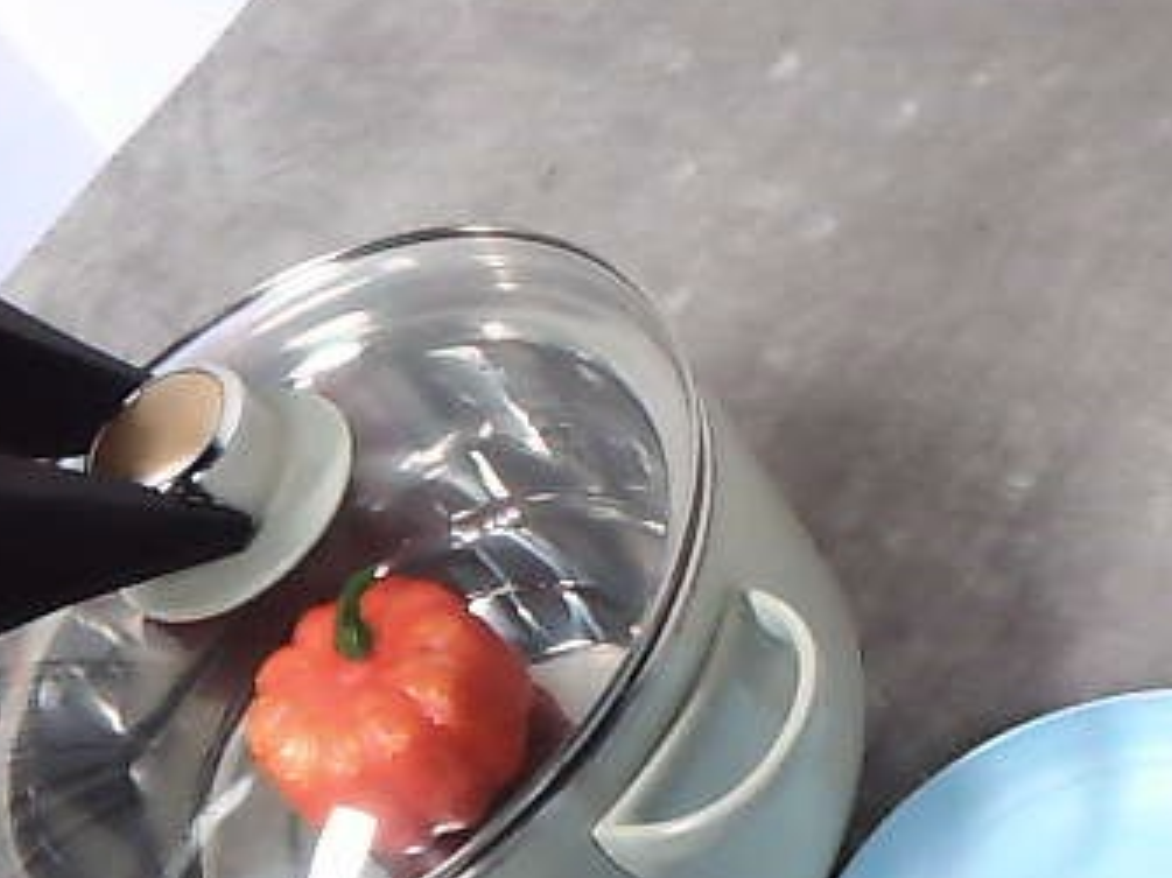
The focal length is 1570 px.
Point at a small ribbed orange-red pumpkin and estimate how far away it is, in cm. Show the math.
Position in the image: (386, 711)
Edges: (302, 814), (484, 621)
Size in pixels = √((484 - 302)² + (814 - 621)²) = 265 px
Physical size ≈ 7.3 cm
Distance from the camera = focal length × physical size / size in pixels = 1570 × 7.3 / 265 = 43.2 cm
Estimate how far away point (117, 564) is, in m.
0.366
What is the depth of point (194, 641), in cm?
49.8
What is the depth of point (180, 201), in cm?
85.6
